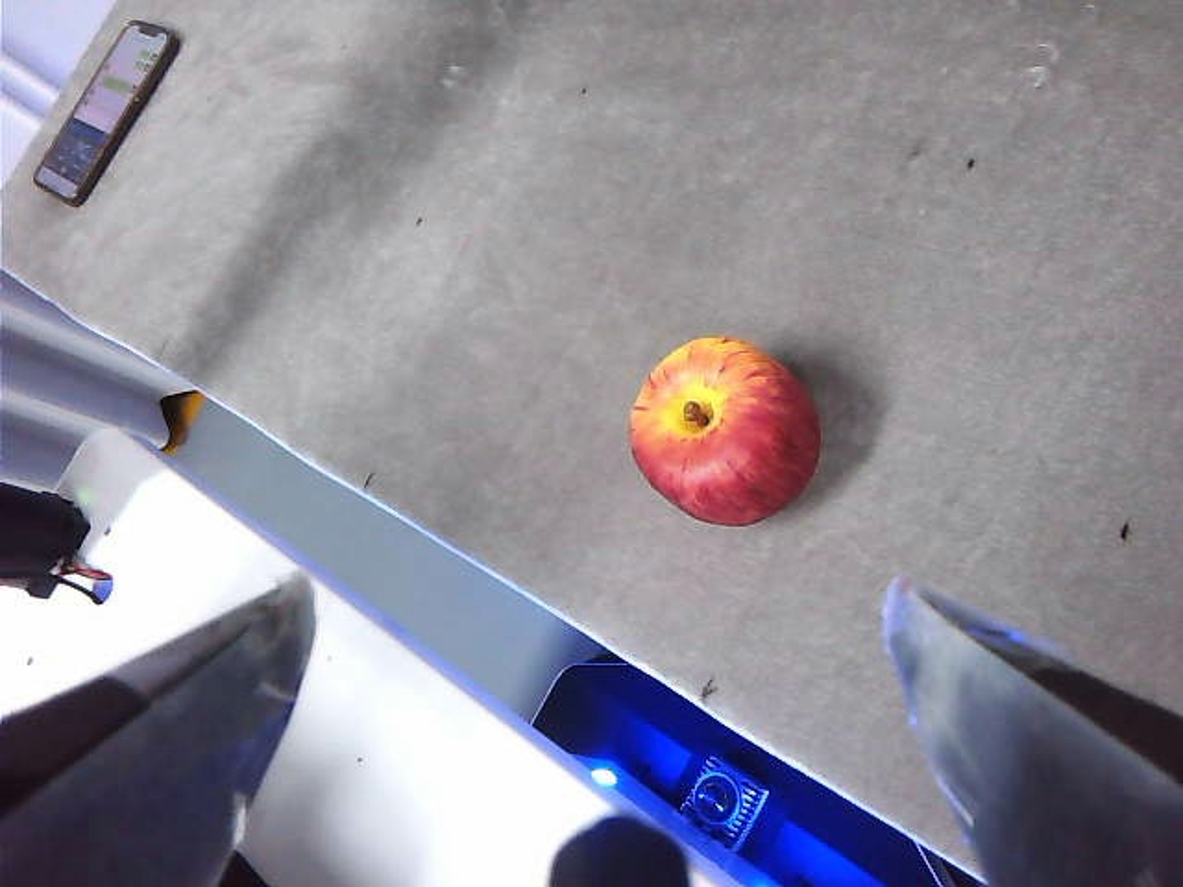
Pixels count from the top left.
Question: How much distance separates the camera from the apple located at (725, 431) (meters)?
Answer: 0.298 m

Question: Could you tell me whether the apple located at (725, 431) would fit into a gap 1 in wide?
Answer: no

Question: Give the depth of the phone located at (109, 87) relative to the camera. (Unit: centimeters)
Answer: 68.4 cm

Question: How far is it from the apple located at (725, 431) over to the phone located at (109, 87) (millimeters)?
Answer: 657 mm

